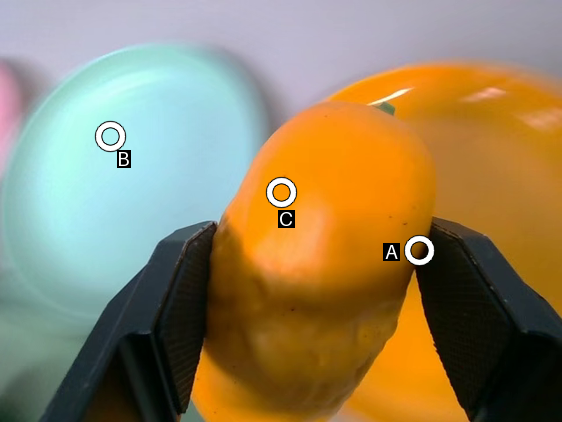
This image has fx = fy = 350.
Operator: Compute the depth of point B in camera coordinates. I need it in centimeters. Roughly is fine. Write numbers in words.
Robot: Twenty-six centimetres
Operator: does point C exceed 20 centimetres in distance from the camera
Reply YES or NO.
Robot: NO
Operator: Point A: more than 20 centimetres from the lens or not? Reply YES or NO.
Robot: NO
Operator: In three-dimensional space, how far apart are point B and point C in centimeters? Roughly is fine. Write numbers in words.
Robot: Twenty-three centimetres
